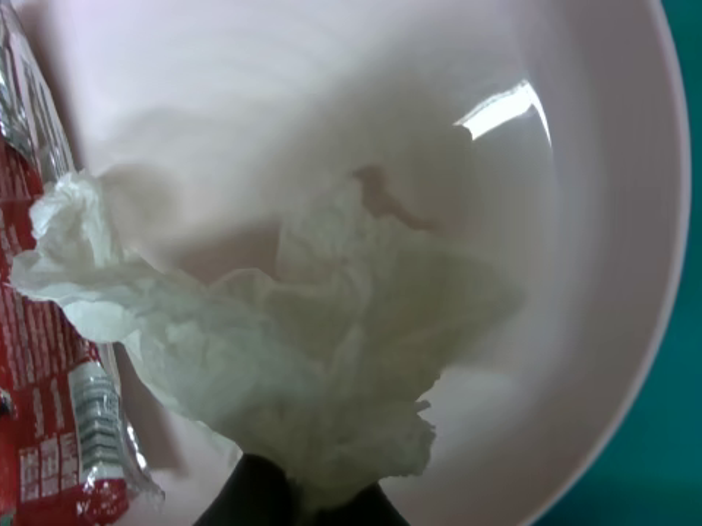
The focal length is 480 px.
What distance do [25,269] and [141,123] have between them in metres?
0.04

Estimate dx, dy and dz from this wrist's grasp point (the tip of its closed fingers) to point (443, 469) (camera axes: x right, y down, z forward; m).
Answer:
(0.031, 0.012, 0.014)

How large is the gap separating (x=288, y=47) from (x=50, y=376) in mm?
95

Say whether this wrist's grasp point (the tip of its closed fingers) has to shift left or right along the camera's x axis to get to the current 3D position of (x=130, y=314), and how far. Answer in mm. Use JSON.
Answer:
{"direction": "left", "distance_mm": 33}

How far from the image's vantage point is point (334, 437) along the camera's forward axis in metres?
0.08

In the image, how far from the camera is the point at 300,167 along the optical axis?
106mm

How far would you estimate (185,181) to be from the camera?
0.11 metres

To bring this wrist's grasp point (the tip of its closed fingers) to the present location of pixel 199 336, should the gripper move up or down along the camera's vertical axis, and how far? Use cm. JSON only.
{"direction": "up", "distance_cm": 2.1}

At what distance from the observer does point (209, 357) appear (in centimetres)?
8.5

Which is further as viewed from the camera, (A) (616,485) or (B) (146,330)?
(A) (616,485)

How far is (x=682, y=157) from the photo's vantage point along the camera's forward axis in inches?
3.27

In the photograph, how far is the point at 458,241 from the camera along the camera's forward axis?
102 millimetres

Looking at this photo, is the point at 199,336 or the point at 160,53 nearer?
the point at 199,336

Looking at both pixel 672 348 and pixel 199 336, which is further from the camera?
pixel 672 348

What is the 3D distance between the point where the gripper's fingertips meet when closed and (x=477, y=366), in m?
0.04

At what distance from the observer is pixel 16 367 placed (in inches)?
3.94

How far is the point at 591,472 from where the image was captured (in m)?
0.12

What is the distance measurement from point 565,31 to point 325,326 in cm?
6.7

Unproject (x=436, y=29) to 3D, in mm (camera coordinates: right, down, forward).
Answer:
(17, -46, 95)

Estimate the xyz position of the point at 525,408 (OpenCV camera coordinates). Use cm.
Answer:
(3.5, 2.9, 10.0)

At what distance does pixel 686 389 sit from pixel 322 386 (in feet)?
0.28

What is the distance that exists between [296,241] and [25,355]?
68 millimetres

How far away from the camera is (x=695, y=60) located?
0.10 metres

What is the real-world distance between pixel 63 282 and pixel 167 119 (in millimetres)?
45

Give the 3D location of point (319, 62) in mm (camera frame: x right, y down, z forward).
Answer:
(-7, -44, 102)
